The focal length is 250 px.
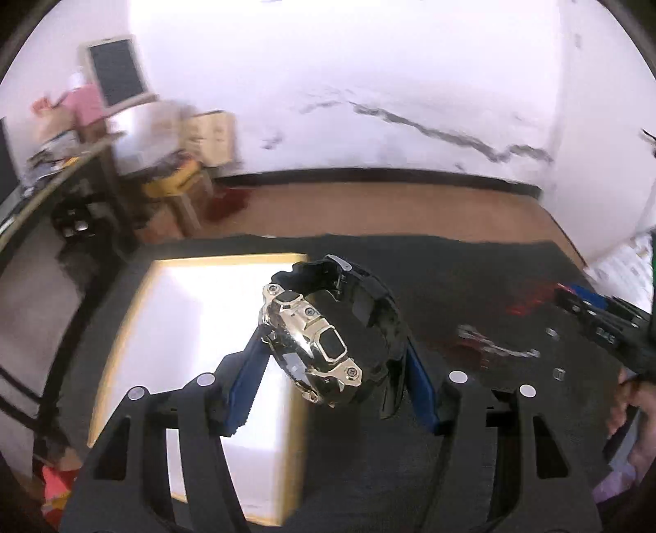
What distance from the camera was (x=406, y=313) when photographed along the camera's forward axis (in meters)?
0.378

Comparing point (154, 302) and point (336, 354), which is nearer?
point (336, 354)

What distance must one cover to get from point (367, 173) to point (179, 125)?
126.7cm

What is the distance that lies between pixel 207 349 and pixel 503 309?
1.639ft

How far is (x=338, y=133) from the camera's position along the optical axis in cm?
138.7

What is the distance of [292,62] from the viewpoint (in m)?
1.067

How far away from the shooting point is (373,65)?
41.75 inches

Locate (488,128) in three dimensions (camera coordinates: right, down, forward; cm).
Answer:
(103.7, -88.7, 120.8)

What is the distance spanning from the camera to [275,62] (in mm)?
1065

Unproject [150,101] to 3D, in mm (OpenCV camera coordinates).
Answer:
(-1199, -1099, 1087)

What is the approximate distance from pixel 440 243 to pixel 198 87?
1.653 m

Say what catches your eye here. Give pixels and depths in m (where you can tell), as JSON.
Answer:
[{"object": "silver chain", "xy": [492, 347]}, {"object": "gold-faced watch", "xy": [315, 332], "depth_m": 0.080}, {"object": "open yellow box", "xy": [197, 335], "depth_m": 0.362}]

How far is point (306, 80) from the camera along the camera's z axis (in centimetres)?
115.0

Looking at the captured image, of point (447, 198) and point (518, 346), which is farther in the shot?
point (447, 198)

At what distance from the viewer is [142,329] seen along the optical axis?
0.941ft

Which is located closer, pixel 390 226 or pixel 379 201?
pixel 390 226

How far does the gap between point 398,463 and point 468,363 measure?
0.173 m

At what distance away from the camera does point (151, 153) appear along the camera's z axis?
0.986 metres
